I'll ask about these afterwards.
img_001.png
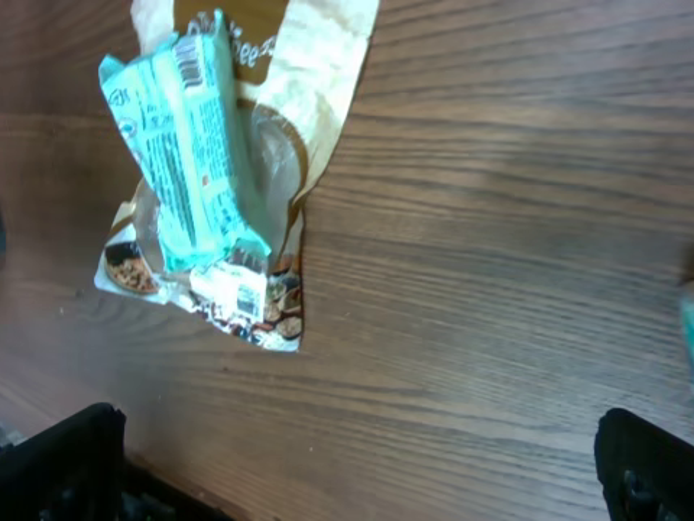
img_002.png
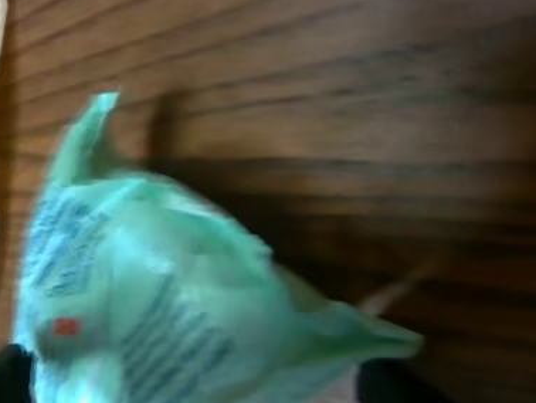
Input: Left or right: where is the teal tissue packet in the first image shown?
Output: Left.
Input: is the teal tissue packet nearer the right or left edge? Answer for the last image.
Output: Left.
